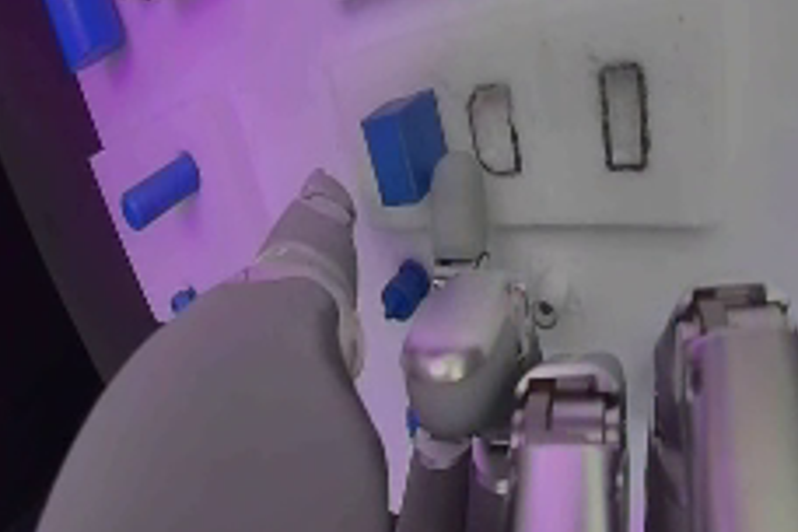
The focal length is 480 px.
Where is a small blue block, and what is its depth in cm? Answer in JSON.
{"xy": [400, 148], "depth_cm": 12.8}
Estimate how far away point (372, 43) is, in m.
0.144
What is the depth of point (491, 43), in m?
0.122
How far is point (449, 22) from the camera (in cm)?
12.7
